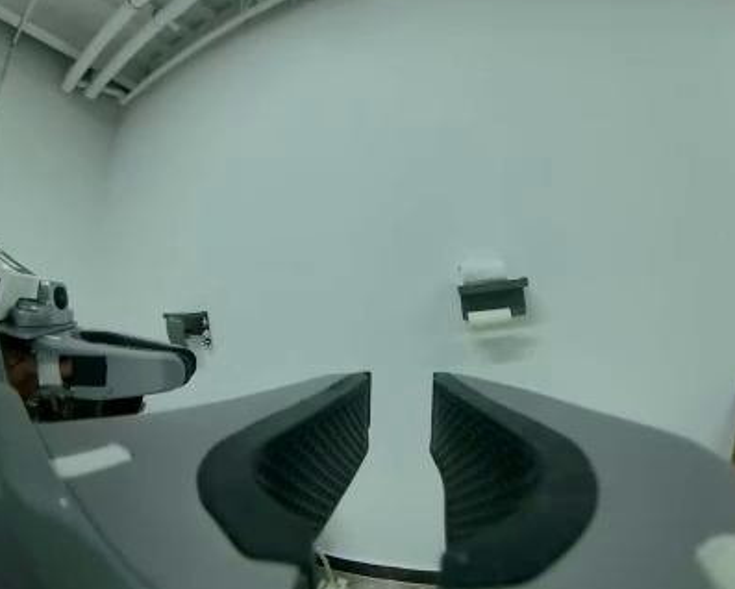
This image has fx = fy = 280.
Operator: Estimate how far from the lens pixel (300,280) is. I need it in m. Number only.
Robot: 0.914
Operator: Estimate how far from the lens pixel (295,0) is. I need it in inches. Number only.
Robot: 37.1
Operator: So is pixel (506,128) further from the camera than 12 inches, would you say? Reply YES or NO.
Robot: YES
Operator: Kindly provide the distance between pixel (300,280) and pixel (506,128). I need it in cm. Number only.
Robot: 80.3
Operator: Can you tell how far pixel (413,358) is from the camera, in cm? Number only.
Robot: 78.1
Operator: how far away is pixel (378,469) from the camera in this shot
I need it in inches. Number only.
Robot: 32.3
